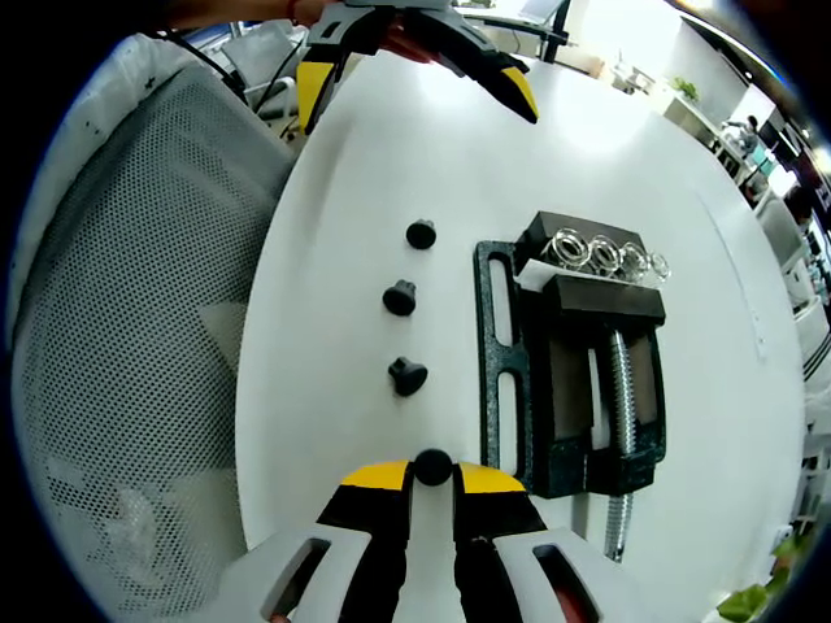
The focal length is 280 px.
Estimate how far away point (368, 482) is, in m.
0.085
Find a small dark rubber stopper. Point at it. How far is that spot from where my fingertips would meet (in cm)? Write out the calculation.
Where the fingertips would meet: at (435, 457), depth ≈ 12.5 cm
Small dark rubber stopper: at (408, 375), depth ≈ 13.2 cm
Forward = object depth - fingertip depth = 13.2 - 12.5 = 0.7 cm
Right of the fingertips ≈ -1.3 cm
Down from the fingertips ≈ -4.1 cm
Straight-line distance = √(forward² + right² + down²) = √(0.7² + (-1.3)² + (-4.1)²) = 4.4 cm
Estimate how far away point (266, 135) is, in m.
0.172
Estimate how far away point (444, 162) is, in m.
0.200
